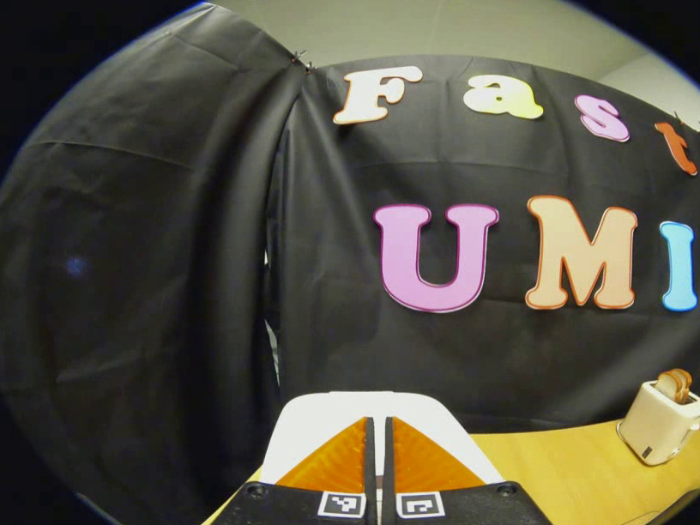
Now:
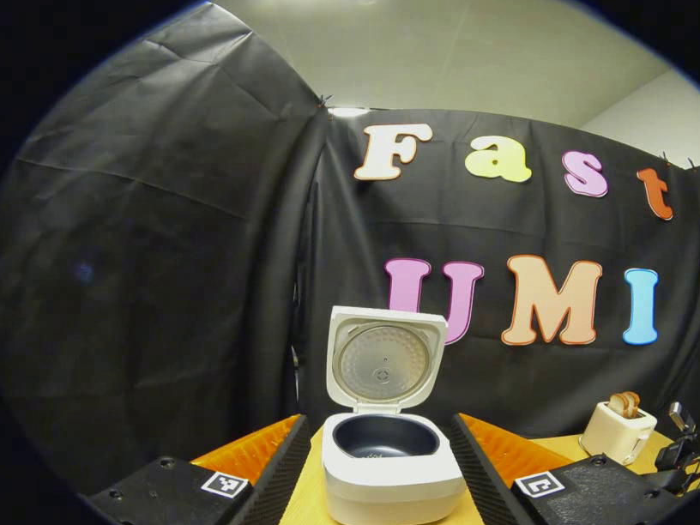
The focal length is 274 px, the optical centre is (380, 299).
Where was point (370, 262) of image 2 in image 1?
[355, 214]
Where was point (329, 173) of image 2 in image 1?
[304, 121]
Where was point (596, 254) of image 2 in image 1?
[628, 201]
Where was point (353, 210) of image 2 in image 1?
[333, 157]
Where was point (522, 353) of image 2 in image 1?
[549, 320]
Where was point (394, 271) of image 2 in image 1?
[385, 221]
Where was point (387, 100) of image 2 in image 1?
[370, 53]
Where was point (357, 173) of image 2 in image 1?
[336, 118]
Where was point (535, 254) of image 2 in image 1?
[560, 195]
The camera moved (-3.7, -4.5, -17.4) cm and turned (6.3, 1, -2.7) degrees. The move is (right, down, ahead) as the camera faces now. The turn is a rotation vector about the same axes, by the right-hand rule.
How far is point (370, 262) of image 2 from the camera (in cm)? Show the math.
Match in image 1: (355, 214)
Lens distortion: too large to triangulate
Estimated depth ~ 87.1 cm
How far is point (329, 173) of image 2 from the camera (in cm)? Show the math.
Match in image 1: (304, 121)
Lens distortion: too large to triangulate
Estimated depth ~ 91.4 cm
